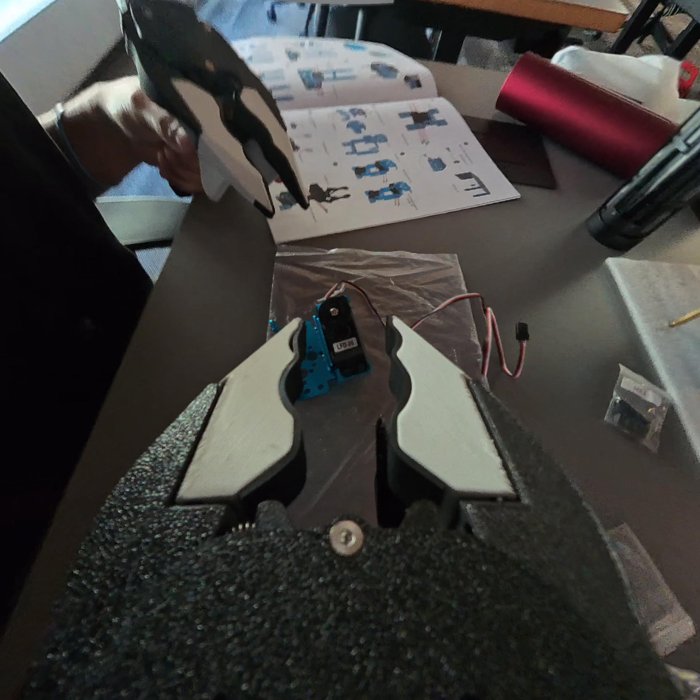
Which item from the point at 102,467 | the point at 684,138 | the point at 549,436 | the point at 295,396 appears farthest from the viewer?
the point at 684,138

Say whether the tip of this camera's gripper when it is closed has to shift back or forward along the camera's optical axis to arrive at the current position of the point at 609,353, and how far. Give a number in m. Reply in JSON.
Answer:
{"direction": "forward", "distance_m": 0.104}

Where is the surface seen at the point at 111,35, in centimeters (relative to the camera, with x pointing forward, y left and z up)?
(168.5, 136.9, 180.4)

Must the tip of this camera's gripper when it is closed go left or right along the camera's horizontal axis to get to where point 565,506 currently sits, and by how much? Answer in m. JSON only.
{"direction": "right", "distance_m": 0.045}

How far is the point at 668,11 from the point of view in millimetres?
2272

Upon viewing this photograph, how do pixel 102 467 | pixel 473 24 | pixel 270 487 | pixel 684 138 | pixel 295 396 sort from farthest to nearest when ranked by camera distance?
pixel 473 24 → pixel 684 138 → pixel 102 467 → pixel 295 396 → pixel 270 487

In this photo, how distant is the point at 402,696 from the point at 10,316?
27.2 cm

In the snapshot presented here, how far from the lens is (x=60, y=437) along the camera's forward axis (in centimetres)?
19.6

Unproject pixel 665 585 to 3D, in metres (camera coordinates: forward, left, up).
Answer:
(0.181, -0.194, -0.145)

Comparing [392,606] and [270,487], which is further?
[270,487]

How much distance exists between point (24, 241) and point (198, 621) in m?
0.273

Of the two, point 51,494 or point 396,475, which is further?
point 51,494

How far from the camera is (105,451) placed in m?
0.187

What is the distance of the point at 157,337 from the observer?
0.225 m

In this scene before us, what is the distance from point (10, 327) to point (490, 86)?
0.641 metres

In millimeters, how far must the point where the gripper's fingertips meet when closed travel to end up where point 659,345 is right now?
295

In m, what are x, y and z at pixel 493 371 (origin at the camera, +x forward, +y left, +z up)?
(0.238, -0.116, -0.017)

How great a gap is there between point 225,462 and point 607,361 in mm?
312

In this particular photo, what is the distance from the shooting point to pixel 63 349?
210 mm

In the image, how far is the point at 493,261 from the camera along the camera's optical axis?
11.53 inches

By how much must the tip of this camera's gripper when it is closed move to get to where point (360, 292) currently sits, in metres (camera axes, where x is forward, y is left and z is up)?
(0.108, -0.010, 0.036)

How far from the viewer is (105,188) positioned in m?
0.313

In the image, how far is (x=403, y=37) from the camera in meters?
1.068

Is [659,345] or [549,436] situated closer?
[549,436]

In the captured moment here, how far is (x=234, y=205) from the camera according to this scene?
0.294 m

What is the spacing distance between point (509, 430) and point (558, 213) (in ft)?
1.215

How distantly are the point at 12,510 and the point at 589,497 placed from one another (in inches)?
14.18
